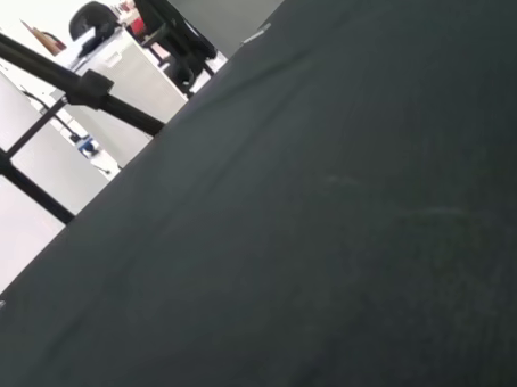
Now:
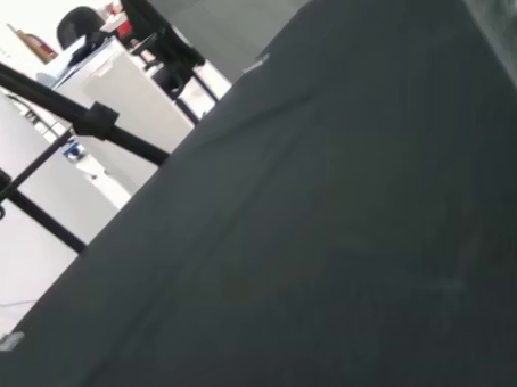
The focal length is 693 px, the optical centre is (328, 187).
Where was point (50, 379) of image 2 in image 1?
[24, 342]
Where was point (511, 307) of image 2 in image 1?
[515, 225]
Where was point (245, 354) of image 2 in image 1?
[221, 301]
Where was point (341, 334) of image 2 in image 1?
[323, 271]
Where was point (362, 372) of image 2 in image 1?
[344, 308]
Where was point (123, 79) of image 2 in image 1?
[133, 69]
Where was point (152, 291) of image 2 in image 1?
[133, 250]
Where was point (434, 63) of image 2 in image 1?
[438, 4]
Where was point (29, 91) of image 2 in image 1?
[17, 56]
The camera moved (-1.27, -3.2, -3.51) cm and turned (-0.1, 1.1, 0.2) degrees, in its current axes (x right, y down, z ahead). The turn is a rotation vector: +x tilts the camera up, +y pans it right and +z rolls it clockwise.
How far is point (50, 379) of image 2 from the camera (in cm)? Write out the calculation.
Same point in image 1: (24, 342)
Lens distortion: small
Corrected for the turn = (24, 342) rotated by (0.1, -1.1, -0.2) degrees = (9, 343)
Shift in x = 9 − 50 = -41 px
Pixels from centre = 9 − 328 = -319 px
Depth = (focal length × move right − pixels from centre × move ahead) / shift = (693 × (-1.27) − (-319) × (-3.51)) / (-41) = (-880.11 − 1119.69) / (-41) = -1999.8 / (-41) = 48.8 cm
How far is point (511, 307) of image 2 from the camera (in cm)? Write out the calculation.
Same point in image 1: (515, 225)
Lens distortion: small
Corrected for the turn = (515, 225) rotated by (0.1, -1.1, -0.2) degrees = (501, 223)
Shift in y = 223 − 307 = -84 px
Pixels from centre = 223 − 187 = 36 px
Depth = (focal length × move down − pixels from centre × move ahead) / shift = (693 × (-3.2) − 36 × (-3.51)) / (-84) = (-2217.6 − (-126.36)) / (-84) = -2091.24 / (-84) = 24.9 cm
